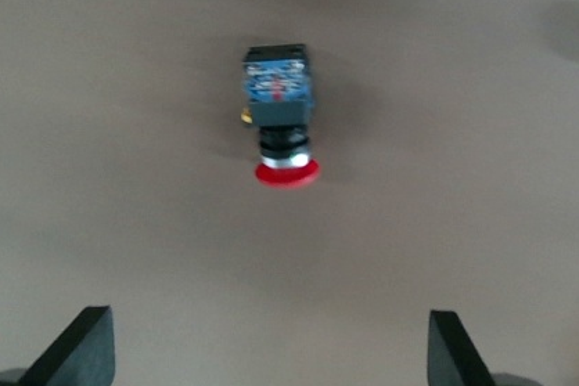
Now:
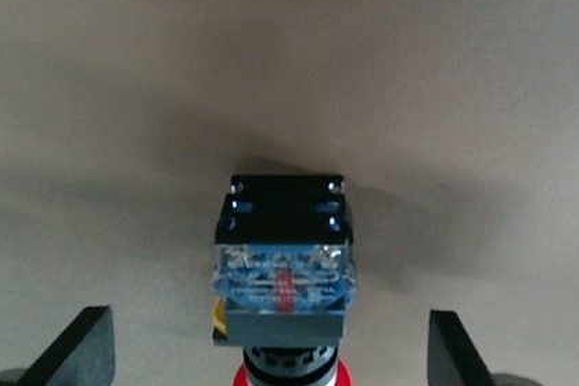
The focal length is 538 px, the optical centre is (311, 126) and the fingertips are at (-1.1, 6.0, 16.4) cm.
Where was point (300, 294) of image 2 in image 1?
[284, 90]
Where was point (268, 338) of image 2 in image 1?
[269, 118]
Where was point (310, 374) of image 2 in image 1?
[292, 143]
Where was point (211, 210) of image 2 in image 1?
[240, 62]
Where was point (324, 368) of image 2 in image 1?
[300, 143]
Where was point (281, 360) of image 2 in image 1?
[277, 134]
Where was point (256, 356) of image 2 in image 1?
[265, 135]
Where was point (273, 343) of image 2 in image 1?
[272, 123]
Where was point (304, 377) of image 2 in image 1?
[289, 144]
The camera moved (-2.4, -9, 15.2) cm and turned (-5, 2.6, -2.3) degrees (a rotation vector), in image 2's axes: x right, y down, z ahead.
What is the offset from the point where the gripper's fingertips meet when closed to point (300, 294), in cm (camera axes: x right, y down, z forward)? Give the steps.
In image 1: (284, 90)
Lens distortion: small
Without the rotation = (284, 90) rotated by (5, -2.6, 2.3) degrees = (261, 41)
Parallax in y = 41 − 294 = -253 px
Pixels from centre = 41 − 126 = -85 px
Depth = (focal length × move down − pixels from centre × move ahead) / parallax = (538 × (-9) − (-85) × 15.2) / (-253) = (-4842 − (-1292)) / (-253) = -3550 / (-253) = 14.0 cm
Right of the camera = (x − centre x) × depth / focal length = (300 − 311) × 14.0 / 538 = -0.3 cm
Down from the camera = (y − centre y) × depth / focal length = (294 − 126) × 14.0 / 538 = 4.4 cm
From the fingertips = (right, down, depth) − fingertips = (-0.3, 4.4, 14.0) − (-1.1, 6.0, 16.4) = (0.8, -1.6, -2.4) cm
If I closed now, would that point be between the fingertips? no
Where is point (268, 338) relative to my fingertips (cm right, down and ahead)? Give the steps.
In image 1: (269, 118)
Lens distortion: small
Without the rotation = (269, 118) rotated by (5, -2.6, 2.3) degrees = (245, 69)
Parallax in y = 69 − 338 = -269 px
Pixels from centre = 69 − 126 = -57 px
Depth = (focal length × move down − pixels from centre × move ahead) / parallax = (538 × (-9) − (-57) × 15.2) / (-269) = (-4842 − (-866.4)) / (-269) = -3975.6 / (-269) = 14.8 cm
Right of the camera = (x − centre x) × depth / focal length = (268 − 311) × 14.8 / 538 = -1.2 cm
Down from the camera = (y − centre y) × depth / focal length = (338 − 126) × 14.8 / 538 = 5.8 cm
From the fingertips = (right, down, depth) − fingertips = (-1.2, 5.8, 14.8) − (-1.1, 6.0, 16.4) = (-0.1, -0.2, -1.6) cm
If I closed now, would that point be between the fingertips? yes
